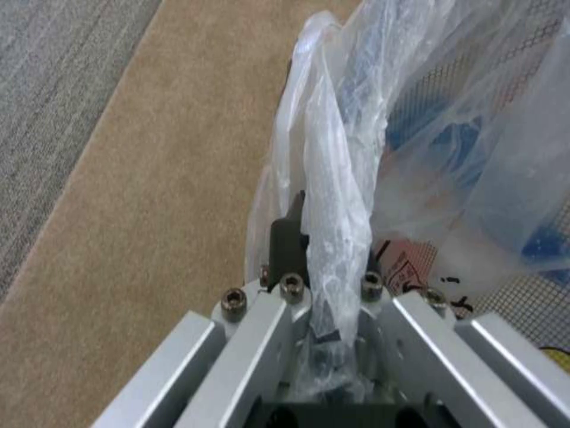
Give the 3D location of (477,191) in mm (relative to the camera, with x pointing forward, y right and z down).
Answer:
(199, 135, -11)

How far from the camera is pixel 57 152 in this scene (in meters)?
0.466

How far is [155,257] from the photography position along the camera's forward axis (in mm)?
429

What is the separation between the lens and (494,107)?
0.568ft

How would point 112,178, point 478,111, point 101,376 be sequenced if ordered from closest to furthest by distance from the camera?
1. point 478,111
2. point 101,376
3. point 112,178

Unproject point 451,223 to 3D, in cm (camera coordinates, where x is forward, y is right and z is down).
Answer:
(21.6, 12.7, 0.6)

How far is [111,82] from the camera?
534 mm

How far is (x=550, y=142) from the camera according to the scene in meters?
0.167

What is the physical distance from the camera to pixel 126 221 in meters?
0.441

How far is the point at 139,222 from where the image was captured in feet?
1.456

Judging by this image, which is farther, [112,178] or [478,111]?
[112,178]

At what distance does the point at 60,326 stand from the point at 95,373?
69mm

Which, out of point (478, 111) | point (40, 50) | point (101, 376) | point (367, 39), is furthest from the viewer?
point (40, 50)

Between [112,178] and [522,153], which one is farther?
[112,178]

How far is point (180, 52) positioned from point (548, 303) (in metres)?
0.632

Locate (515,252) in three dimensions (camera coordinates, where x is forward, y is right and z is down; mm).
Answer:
(196, 160, 20)

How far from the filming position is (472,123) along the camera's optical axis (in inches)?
7.11

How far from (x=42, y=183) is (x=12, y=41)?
0.259 metres

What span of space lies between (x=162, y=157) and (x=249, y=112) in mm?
176

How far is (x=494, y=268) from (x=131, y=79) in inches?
23.56

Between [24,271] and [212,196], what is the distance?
26.9cm

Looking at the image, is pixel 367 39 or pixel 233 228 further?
pixel 233 228

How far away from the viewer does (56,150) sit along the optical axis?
46.6cm
